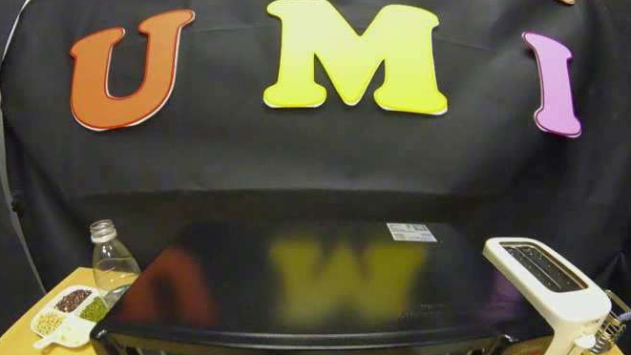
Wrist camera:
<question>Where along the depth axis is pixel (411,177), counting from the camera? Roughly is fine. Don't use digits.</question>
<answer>five hundred seventy-seven millimetres</answer>
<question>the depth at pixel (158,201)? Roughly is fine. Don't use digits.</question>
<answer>five hundred seventy-four millimetres</answer>
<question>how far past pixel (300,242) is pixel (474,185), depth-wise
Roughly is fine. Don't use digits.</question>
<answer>two hundred ninety-two millimetres</answer>
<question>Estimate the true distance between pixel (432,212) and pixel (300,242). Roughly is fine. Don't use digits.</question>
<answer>three hundred ninety millimetres</answer>
